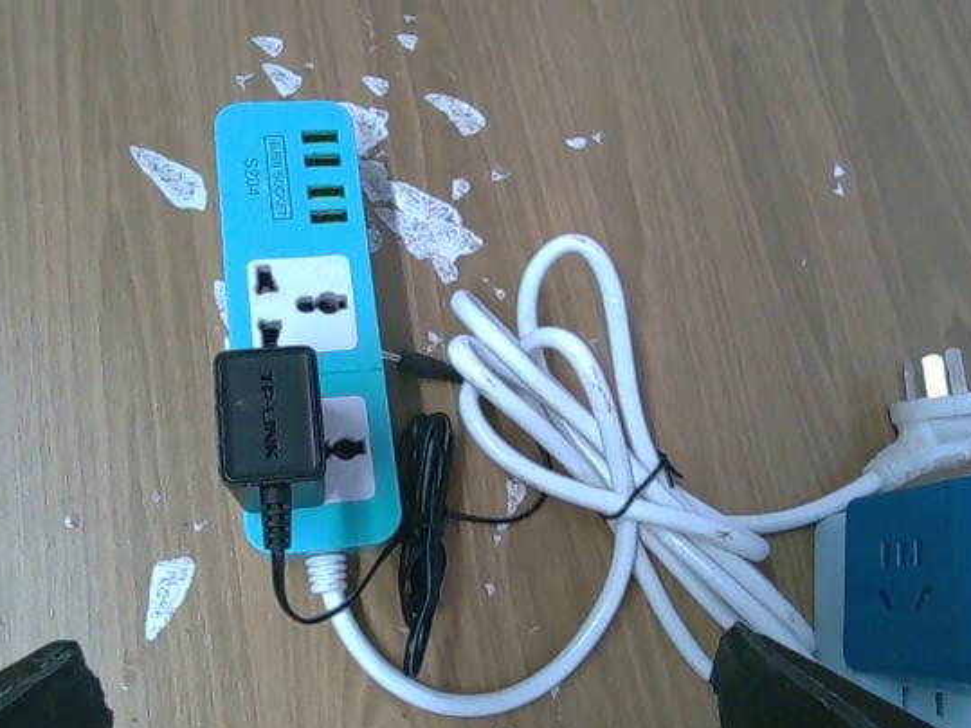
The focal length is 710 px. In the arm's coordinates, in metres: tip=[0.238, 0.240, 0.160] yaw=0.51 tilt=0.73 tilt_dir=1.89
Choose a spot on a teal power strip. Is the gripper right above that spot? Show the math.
Teal power strip: at (305, 298)
Going straight down, the gripper lands at: (342, 645)
Gap right in the picture ≈ -0.015 m
Gap up in the picture ≈ 0.111 m
Picture right, in the arm's axes = (cos(yaw), sin(yaw)) = (cos(0.51), sin(0.51)) = (0.873, 0.488)
Picture up, in the arm's axes = (-sin(yaw), cos(yaw)) = (-0.488, 0.873)
Move = gap right * picture right + gap up * picture up = -0.015 * (0.873, 0.488) + 0.111 * (-0.488, 0.873) = (-0.067, 0.090) m
Goal = tip + move = (0.238, 0.240) + (-0.067, 0.090) = (0.171, 0.330) m
Distance to move = sqrt((-0.067)^2 + 0.090^2) = 0.112 m
Lined up (within 0.02 m)? 0.112 >= 0.02, so no
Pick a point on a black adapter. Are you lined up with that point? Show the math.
Black adapter: at (263, 415)
Going straight down, the gripper lands at: (342, 645)
Gap right in the picture ≈ -0.024 m
Gap up in the picture ≈ 0.057 m
Picture right, in the arm's axes = (cos(yaw), sin(yaw)) = (cos(0.51), sin(0.51)) = (0.873, 0.488)
Picture up, in the arm's axes = (-sin(yaw), cos(yaw)) = (-0.488, 0.873)
Move = gap right * picture right + gap up * picture up = -0.024 * (0.873, 0.488) + 0.057 * (-0.488, 0.873) = (-0.049, 0.038) m
Goal = tip + move = (0.238, 0.240) + (-0.049, 0.038) = (0.189, 0.278) m
Distance to move = sqrt((-0.049)^2 + 0.038^2) = 0.062 m
Lined up (within 0.02 m)? 0.062 >= 0.02, so no
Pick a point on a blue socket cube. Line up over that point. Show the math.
Blue socket cube: at (908, 597)
Going straight down, the gripper lands at: (342, 645)
Gap right in the picture ≈ 0.168 m
Gap up in the picture ≈ 0.012 m
Picture right, in the arm's axes = (cos(yaw), sin(yaw)) = (cos(0.51), sin(0.51)) = (0.873, 0.488)
Picture up, in the arm's axes = (-sin(yaw), cos(yaw)) = (-0.488, 0.873)
Move = gap right * picture right + gap up * picture up = 0.168 * (0.873, 0.488) + 0.012 * (-0.488, 0.873) = (0.141, 0.092) m
Goal = tip + move = (0.238, 0.240) + (0.141, 0.092) = (0.379, 0.332) m
Distance to move = sqrt(0.141^2 + 0.092^2) = 0.168 m
Lined up before moving (within 0.02 m)? 0.168 >= 0.02, so no
